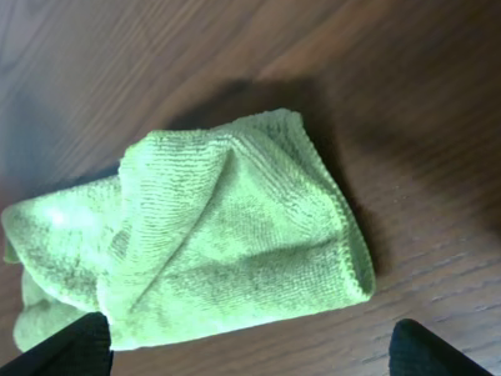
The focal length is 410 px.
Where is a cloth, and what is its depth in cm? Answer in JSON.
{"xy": [204, 245], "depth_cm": 19.6}
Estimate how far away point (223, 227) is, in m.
0.187
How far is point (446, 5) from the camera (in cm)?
13.3
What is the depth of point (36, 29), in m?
0.351
